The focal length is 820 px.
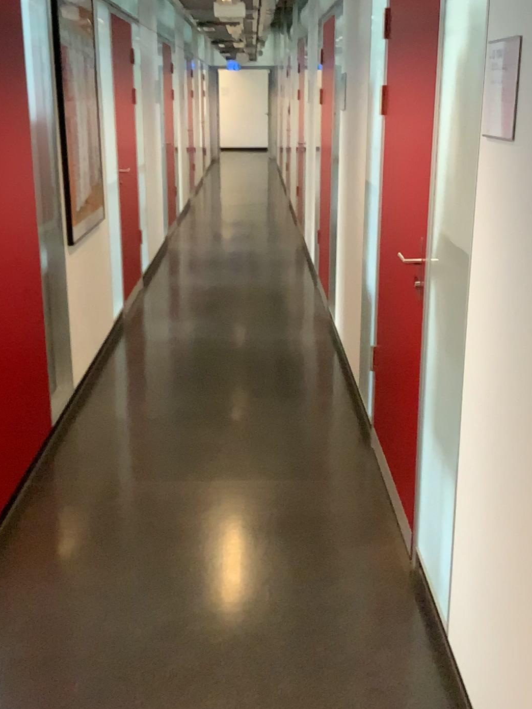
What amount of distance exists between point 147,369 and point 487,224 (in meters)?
3.20

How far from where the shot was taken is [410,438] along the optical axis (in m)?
3.18

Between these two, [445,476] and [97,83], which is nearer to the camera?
[445,476]

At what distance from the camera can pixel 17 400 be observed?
10.9 ft

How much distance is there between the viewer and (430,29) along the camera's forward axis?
2.86 meters

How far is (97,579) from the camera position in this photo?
2.81 meters

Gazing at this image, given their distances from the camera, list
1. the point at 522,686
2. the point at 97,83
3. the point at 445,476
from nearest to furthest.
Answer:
1. the point at 522,686
2. the point at 445,476
3. the point at 97,83

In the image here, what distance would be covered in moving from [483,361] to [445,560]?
730mm

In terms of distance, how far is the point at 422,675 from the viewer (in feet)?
7.79

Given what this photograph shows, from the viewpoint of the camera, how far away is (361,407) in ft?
12.9

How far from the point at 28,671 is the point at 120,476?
123 cm

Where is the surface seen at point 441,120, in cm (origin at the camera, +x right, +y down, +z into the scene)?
(51, -67, 232)

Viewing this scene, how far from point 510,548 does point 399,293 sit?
1614mm

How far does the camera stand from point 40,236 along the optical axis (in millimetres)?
3588

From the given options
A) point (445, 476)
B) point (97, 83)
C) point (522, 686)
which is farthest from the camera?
point (97, 83)

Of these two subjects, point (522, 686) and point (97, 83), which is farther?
point (97, 83)

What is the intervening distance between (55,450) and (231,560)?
125 centimetres

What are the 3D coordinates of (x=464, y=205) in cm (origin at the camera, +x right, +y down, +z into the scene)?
(54, -41, 221)

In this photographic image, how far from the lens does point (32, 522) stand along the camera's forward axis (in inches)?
125

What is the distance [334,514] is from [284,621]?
0.68 m

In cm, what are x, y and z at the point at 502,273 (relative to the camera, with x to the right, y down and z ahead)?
(52, -18, 181)

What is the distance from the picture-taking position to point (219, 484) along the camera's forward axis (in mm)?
3474
